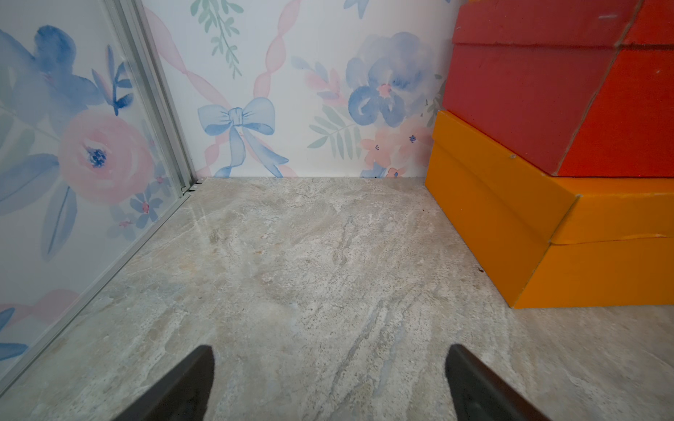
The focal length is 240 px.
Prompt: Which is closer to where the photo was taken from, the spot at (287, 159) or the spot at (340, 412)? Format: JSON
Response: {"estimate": "spot at (340, 412)"}

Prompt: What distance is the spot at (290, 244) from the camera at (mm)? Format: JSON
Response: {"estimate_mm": 308}

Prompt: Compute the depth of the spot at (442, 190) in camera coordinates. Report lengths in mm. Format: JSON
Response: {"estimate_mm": 366}

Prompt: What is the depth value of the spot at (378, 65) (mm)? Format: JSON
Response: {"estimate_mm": 405}

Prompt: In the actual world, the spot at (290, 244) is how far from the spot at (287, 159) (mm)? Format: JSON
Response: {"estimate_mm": 222}

